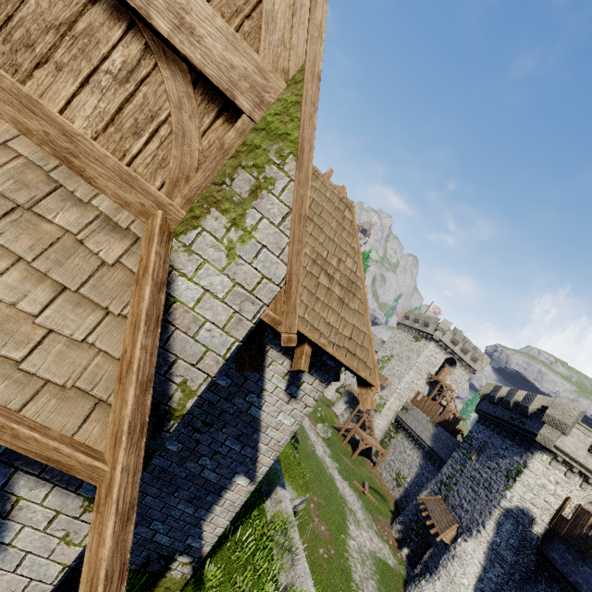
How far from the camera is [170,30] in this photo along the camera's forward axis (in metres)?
2.04

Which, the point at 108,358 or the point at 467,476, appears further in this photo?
the point at 467,476

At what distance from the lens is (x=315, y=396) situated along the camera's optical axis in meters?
6.10

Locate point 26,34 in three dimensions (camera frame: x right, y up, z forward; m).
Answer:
(-1.76, 1.71, 1.93)

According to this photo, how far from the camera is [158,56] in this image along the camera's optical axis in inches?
83.5

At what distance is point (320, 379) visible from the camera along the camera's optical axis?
607cm

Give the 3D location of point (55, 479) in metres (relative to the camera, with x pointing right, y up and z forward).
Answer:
(-1.83, -1.40, 2.25)

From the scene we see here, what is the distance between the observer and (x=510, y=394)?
24984 mm

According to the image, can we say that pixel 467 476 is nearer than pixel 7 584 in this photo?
No

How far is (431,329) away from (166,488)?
153 ft

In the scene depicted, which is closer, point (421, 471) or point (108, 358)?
point (108, 358)

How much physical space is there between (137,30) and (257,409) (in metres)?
5.56

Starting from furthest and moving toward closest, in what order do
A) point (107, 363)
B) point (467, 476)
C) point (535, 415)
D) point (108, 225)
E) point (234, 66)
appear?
1. point (467, 476)
2. point (535, 415)
3. point (234, 66)
4. point (108, 225)
5. point (107, 363)

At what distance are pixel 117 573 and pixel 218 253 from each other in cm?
192

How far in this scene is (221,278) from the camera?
2.35 meters

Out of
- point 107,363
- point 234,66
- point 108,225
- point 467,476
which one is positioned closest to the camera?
point 107,363

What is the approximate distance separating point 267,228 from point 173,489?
572 cm

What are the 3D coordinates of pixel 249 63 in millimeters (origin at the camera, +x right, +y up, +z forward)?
(-346, 1724, 2193)

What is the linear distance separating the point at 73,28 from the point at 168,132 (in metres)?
0.82

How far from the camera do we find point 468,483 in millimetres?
23984

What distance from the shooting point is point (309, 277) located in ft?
19.0

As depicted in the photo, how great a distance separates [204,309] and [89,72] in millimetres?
1829

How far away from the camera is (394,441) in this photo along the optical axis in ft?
138
